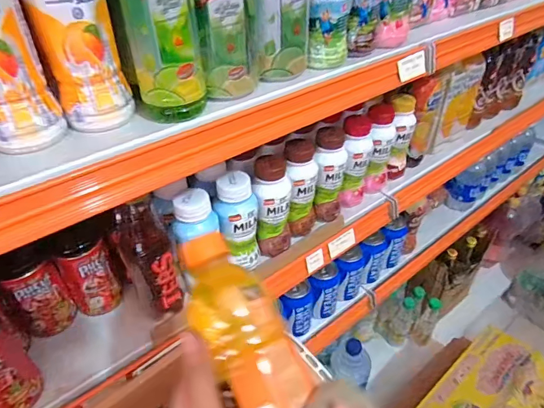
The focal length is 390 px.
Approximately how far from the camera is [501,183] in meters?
1.078

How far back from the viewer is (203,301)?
24.2 cm

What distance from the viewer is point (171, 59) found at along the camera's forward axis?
0.301 meters

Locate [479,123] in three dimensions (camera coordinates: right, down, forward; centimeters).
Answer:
(43.3, -16.8, 82.2)

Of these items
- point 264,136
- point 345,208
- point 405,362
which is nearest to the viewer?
point 264,136

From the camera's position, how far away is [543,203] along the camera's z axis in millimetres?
1376

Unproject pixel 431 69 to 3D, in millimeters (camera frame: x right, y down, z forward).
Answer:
(203, -171, 499)

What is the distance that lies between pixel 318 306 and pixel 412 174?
0.993 ft

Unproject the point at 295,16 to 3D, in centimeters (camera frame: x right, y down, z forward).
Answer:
(2.2, -17.3, 36.4)

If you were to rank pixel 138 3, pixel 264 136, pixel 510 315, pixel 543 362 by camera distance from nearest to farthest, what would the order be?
pixel 138 3 < pixel 264 136 < pixel 543 362 < pixel 510 315

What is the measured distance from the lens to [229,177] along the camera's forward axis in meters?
0.457

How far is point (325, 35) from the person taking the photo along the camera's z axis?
404mm

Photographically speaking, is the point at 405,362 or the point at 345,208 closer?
the point at 345,208

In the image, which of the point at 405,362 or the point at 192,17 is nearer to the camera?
the point at 192,17

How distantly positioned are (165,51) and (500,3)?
1.962 ft

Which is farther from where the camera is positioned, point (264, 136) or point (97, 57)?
point (264, 136)

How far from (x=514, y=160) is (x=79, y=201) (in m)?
1.117

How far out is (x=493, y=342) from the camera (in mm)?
911

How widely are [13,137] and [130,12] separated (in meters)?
0.128

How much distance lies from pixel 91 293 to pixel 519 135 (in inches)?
41.88

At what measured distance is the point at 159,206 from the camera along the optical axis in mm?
470

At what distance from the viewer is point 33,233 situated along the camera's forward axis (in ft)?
1.025

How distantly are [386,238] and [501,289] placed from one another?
86.9cm
